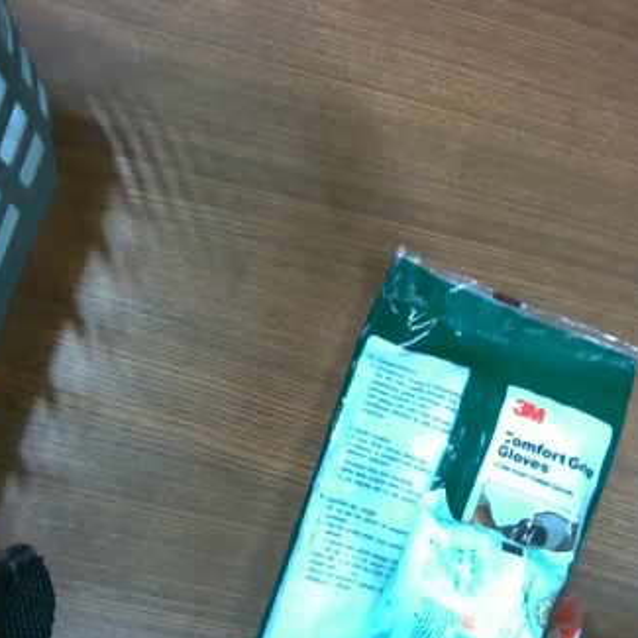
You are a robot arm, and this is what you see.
you're the gripper. is the green glove package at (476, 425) less than 9.4cm from your fingertips?
A) Yes B) No
B
